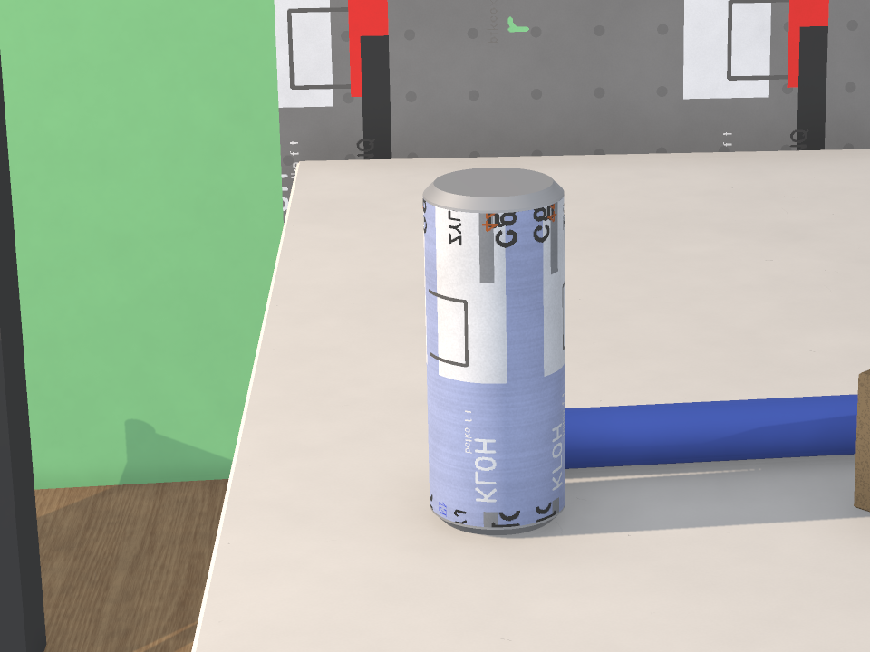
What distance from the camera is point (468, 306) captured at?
87.7 cm

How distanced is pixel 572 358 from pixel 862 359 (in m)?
0.134

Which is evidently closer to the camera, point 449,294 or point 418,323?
point 449,294

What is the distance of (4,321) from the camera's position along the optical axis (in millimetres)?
2745

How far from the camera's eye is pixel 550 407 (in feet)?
2.943

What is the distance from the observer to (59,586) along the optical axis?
124.78 inches

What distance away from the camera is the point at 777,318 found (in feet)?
3.805

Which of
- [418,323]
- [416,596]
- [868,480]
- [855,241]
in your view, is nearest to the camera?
[416,596]

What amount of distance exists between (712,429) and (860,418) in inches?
2.75

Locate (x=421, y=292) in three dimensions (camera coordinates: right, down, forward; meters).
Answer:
(-0.007, -0.017, 1.214)

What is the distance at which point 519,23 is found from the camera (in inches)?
57.55

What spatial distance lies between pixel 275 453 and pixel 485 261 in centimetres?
17.2

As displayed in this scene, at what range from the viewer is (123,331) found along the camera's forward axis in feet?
11.307

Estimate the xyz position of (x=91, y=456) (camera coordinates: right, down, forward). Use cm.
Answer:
(-50.7, 19.4, 350.0)

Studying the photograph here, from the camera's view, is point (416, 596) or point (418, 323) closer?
point (416, 596)

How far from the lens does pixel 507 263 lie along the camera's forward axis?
87.1 centimetres

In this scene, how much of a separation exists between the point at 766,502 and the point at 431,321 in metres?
0.155
